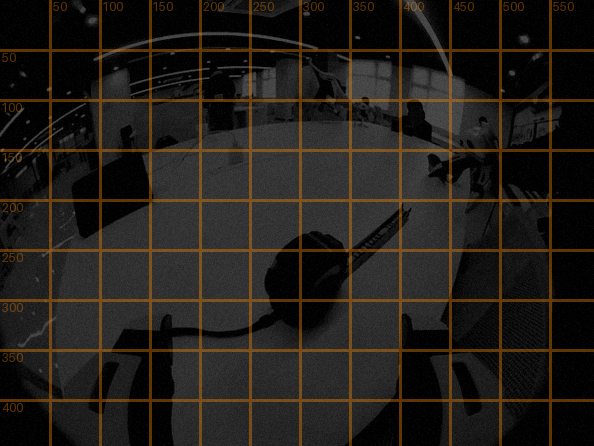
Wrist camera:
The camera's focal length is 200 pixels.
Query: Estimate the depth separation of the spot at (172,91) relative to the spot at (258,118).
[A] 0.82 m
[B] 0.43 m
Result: [A] 0.82 m
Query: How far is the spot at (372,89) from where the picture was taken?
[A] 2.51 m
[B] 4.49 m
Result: [B] 4.49 m
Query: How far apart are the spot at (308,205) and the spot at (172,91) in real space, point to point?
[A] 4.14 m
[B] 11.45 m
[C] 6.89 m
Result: [C] 6.89 m
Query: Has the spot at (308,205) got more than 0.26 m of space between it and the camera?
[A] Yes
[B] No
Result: [A] Yes
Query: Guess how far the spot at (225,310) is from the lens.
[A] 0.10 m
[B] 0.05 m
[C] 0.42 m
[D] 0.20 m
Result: [D] 0.20 m
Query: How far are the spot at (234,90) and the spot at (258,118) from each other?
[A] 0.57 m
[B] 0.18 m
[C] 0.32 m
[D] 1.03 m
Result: [D] 1.03 m
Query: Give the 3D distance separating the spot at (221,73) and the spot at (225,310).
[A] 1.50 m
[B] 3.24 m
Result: [B] 3.24 m
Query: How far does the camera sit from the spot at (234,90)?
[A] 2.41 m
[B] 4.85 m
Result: [A] 2.41 m
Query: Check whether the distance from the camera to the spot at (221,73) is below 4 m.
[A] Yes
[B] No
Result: [A] Yes
